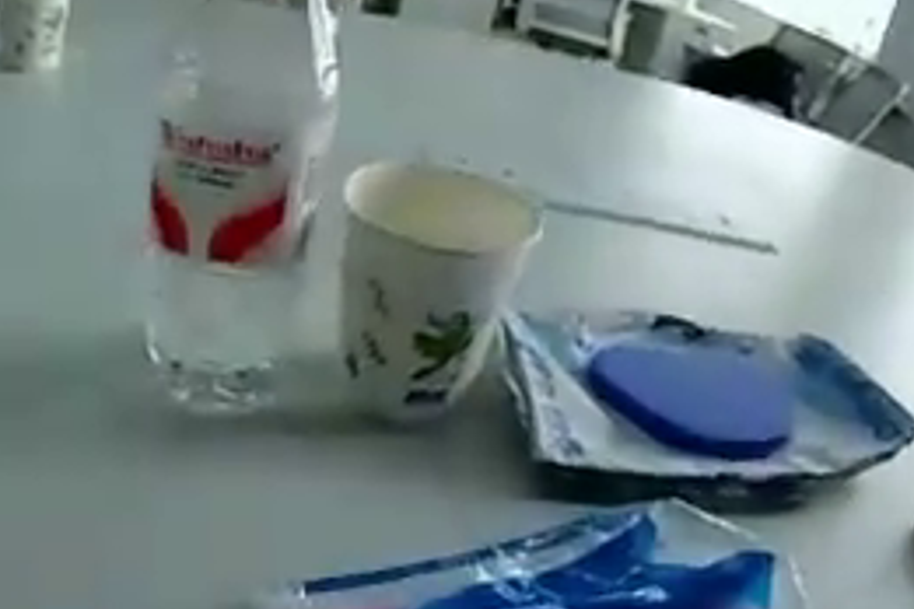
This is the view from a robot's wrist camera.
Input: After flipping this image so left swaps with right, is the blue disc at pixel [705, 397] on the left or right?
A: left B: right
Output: A
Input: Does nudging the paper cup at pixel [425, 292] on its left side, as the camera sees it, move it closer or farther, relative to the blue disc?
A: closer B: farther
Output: A
